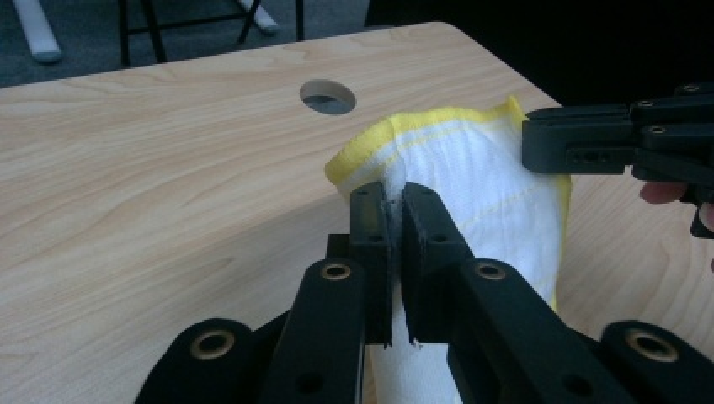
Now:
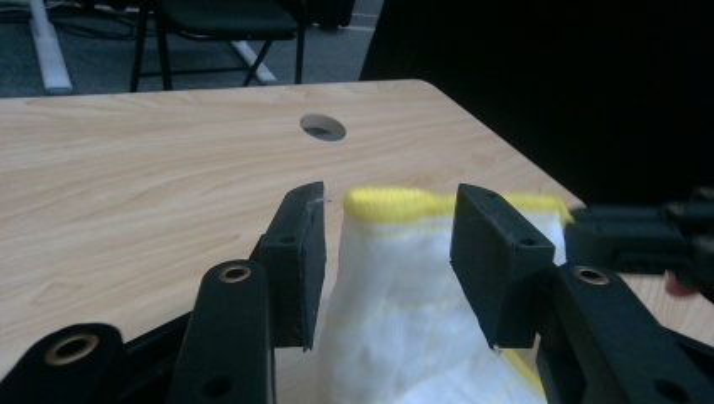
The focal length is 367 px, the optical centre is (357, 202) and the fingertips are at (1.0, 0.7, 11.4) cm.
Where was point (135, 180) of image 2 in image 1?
[99, 196]
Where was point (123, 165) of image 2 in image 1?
[85, 176]
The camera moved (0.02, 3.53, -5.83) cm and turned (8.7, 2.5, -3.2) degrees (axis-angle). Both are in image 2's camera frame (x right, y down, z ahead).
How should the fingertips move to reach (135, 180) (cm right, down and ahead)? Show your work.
In image 1: (99, 196)
Lens distortion: small
Corrected for the turn = (99, 196) rotated by (-8.7, -2.5, 3.2) degrees = (72, 237)
Shift in x = 72 − 135 = -63 px
Pixels from centre = 72 − 357 = -285 px
Depth = (focal length × move right − pixels from centre × move ahead) ÷ shift = (367 × 0.02 − (-285) × (-5.83)) ÷ (-63) = (7.34 − 1661.55) ÷ (-63) = -1654.21 ÷ (-63) = 26.3 cm
Right of the camera ≈ -16.1 cm
Down from the camera ≈ -1.6 cm
Offset = (right, down, depth) − fingertips = (-16.1, -1.6, 26.3) − (1.0, 0.7, 11.4) = (-17.1, -2.3, 14.9) cm
If I closed now, would that point be between the fingertips? no
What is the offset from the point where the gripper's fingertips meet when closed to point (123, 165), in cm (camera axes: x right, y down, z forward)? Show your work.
In image 1: (85, 176)
Lens distortion: small
Corrected for the turn = (85, 176) rotated by (-8.7, -2.5, 3.2) degrees = (60, 216)
Shift in x = 60 − 123 = -63 px
Pixels from centre = 60 − 357 = -297 px
Depth = (focal length × move right − pixels from centre × move ahead) ÷ shift = (367 × 0.02 − (-297) × (-5.83)) ÷ (-63) = (7.34 − 1731.51) ÷ (-63) = -1724.17 ÷ (-63) = 27.4 cm
Right of the camera = (x − centre x) × depth ÷ focal length = (123 − 357) × 27.4 ÷ 367 = -17.5 cm
Down from the camera = (y − centre y) × depth ÷ focal length = (165 − 202) × 27.4 ÷ 367 = -2.8 cm
Offset = (right, down, depth) − fingertips = (-17.5, -2.8, 27.4) − (1.0, 0.7, 11.4) = (-18.5, -3.5, 16.0) cm
If I closed now, would that point be between the fingertips? no
